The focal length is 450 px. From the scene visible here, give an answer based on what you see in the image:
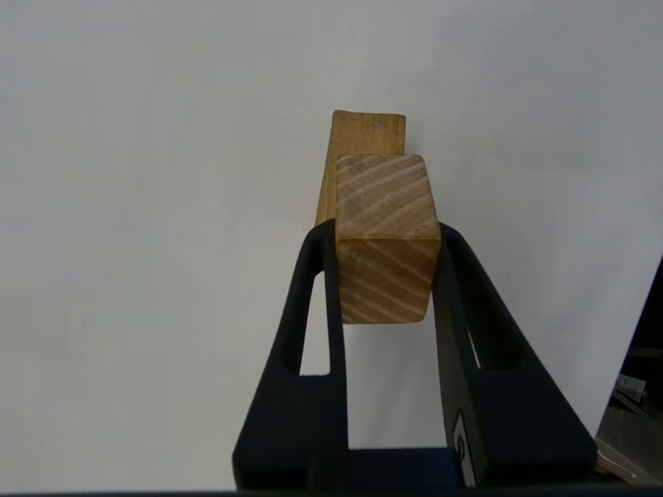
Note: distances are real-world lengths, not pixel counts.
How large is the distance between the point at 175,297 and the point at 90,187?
0.234ft

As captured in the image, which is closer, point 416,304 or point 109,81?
point 416,304

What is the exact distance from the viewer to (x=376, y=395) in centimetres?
22.1

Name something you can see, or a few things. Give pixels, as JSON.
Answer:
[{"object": "rectangular building blocks", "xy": [382, 201]}]

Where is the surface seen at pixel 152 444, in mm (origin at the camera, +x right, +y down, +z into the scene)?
(-93, 103, 235)

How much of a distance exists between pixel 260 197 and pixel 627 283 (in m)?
0.183

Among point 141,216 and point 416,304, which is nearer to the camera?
point 416,304

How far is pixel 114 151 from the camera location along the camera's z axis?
23.0 cm

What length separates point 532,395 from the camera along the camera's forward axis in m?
0.070

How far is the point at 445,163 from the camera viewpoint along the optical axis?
212 mm

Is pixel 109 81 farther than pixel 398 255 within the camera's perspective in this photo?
Yes

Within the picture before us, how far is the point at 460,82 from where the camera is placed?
210 mm

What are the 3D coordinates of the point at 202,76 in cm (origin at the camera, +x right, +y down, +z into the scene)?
(-6.3, -8.5, 22.4)

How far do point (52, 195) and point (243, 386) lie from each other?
13.9 centimetres

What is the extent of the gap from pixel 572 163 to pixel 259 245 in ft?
0.513

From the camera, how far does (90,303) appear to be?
0.235 meters

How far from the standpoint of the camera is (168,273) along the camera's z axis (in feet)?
0.754

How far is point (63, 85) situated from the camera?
23.2 centimetres
